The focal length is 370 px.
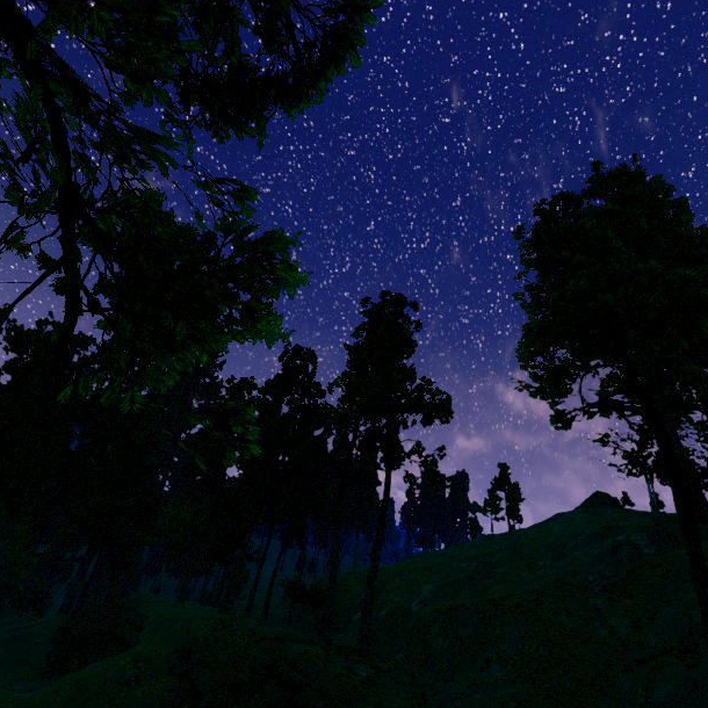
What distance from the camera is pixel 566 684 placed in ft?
66.3

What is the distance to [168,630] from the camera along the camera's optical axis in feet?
102

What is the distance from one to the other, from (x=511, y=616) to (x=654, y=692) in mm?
12844

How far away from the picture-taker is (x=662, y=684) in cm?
1634

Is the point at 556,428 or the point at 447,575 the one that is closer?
the point at 556,428

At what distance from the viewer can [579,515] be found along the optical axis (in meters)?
55.2

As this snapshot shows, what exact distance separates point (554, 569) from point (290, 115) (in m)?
41.6

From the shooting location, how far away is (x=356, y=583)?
51322 mm

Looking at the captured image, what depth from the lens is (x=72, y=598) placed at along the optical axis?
6302 cm

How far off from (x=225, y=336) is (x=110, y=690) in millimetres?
36861

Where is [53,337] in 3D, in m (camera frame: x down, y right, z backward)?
(-0.09, -1.60, -1.95)

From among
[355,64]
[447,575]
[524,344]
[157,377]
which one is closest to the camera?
[157,377]

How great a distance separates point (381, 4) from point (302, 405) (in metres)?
41.7

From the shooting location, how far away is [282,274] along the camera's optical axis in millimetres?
2476

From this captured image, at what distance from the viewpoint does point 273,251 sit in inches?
94.6

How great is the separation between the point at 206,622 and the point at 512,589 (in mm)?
27311

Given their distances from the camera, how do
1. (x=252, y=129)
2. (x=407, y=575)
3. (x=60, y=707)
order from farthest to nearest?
1. (x=407, y=575)
2. (x=60, y=707)
3. (x=252, y=129)

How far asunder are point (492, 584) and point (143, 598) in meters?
40.9

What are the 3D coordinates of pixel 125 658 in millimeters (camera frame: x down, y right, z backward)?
(24048, -18056, -28737)

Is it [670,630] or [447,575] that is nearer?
[670,630]

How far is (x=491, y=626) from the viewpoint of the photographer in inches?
1092

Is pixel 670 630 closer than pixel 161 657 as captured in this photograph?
Yes

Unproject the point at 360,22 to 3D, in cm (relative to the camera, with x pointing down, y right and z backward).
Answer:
(-438, 7, -496)
